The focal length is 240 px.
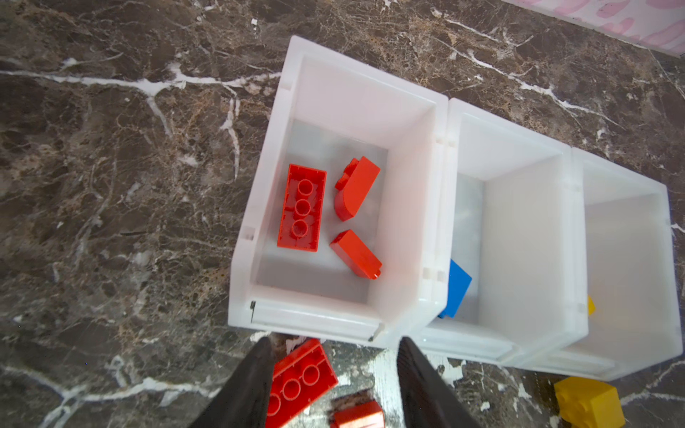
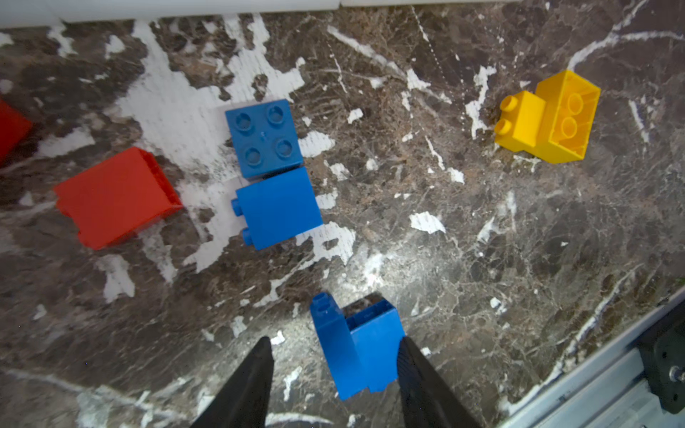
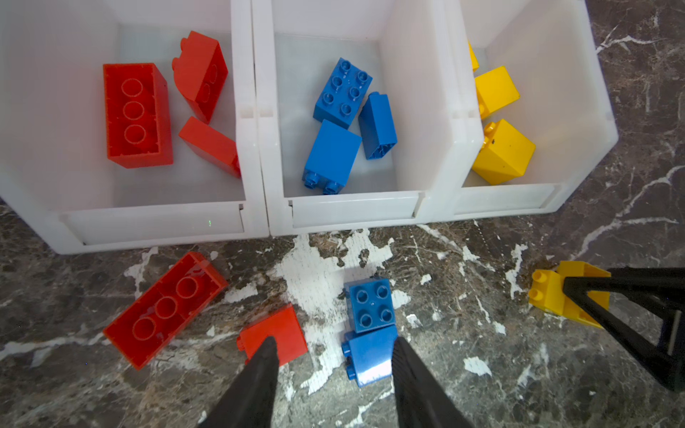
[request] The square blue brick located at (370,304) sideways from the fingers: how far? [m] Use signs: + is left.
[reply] -0.029
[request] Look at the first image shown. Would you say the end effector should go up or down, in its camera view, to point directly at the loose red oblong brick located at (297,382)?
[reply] down
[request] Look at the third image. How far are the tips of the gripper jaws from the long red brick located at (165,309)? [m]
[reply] 0.124
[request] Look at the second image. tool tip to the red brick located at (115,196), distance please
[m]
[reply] 0.118
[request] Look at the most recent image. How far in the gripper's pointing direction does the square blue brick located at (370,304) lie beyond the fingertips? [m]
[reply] 0.070
